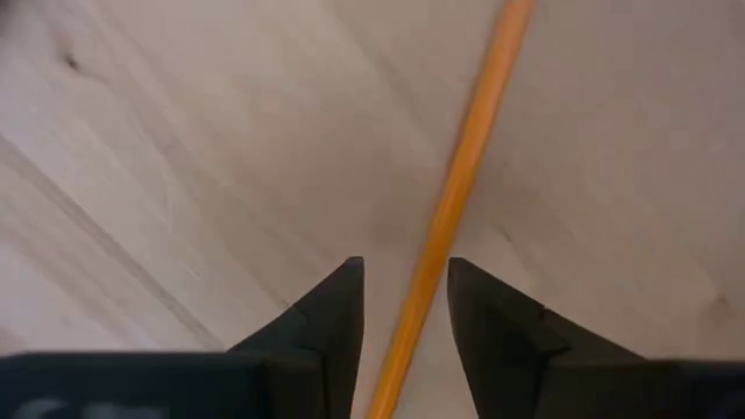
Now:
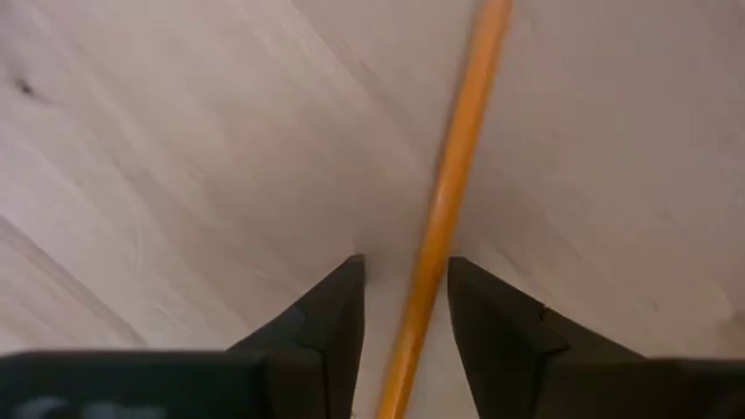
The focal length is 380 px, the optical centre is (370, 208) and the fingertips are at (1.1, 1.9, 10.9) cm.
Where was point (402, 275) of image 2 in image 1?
[409, 257]
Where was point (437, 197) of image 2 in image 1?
[447, 187]
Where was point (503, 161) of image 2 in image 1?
[512, 152]
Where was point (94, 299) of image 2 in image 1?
[129, 258]
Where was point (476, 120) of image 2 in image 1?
[493, 117]
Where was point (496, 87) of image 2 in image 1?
[512, 84]
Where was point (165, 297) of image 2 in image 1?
[191, 259]
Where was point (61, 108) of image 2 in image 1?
[101, 81]
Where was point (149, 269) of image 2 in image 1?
[177, 232]
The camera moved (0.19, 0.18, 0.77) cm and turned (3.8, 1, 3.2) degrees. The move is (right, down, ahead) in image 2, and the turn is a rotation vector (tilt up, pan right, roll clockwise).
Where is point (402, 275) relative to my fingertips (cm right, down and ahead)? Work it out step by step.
Same point in image 1: (409, 257)
Lens distortion: small
With the camera's turn undone = (409, 257) rotated by (-3.8, -1, -3.2) degrees = (406, 281)
Disparity in y = 281 - 275 = 6 px, too small to triangulate
Estimated depth: about 10.7 cm
Right of the camera = (x - centre x) * depth / focal length = (402 - 370) * 10.7 / 380 = 0.9 cm
Down from the camera = (y - centre y) * depth / focal length = (275 - 208) * 10.7 / 380 = 1.9 cm
Offset = (right, down, depth) - fingertips = (0.9, 1.9, 10.7) - (1.1, 1.9, 10.9) = (-0.2, 0.0, -0.2) cm
Is that point where the fingertips would close? yes
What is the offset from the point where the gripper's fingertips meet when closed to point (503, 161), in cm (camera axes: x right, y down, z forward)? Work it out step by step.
Same point in image 1: (512, 152)
Lens distortion: small
With the camera's turn undone = (512, 152) rotated by (-3.8, -1, -3.2) degrees = (501, 170)
Disparity in y = 170 - 161 = 9 px, too small to triangulate
Estimated depth: about 10.3 cm
Right of the camera = (x - centre x) * depth / focal length = (503 - 370) * 10.3 / 380 = 3.6 cm
Down from the camera = (y - centre y) * depth / focal length = (161 - 208) * 10.3 / 380 = -1.3 cm
Offset = (right, down, depth) - fingertips = (3.6, -1.3, 10.3) - (1.1, 1.9, 10.9) = (2.5, -3.2, -0.6) cm
Is that point where the fingertips would close? no
